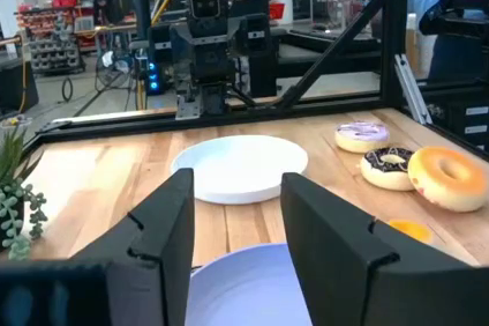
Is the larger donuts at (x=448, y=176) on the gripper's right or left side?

Right.

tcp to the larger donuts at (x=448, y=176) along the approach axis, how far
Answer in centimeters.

26.2 cm.

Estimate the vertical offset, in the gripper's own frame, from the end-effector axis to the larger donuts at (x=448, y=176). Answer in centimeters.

13.5 cm down.

